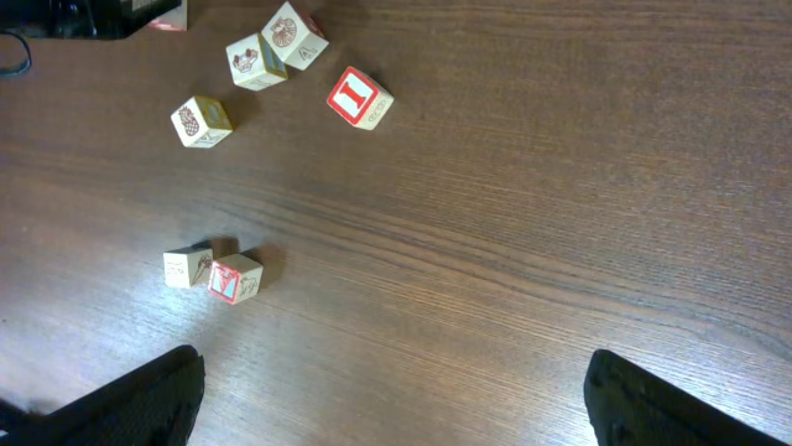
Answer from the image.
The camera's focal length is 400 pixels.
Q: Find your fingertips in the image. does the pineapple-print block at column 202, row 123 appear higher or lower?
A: Higher
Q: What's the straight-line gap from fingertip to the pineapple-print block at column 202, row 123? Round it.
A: About 30 cm
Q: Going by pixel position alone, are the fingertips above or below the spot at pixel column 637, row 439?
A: Above
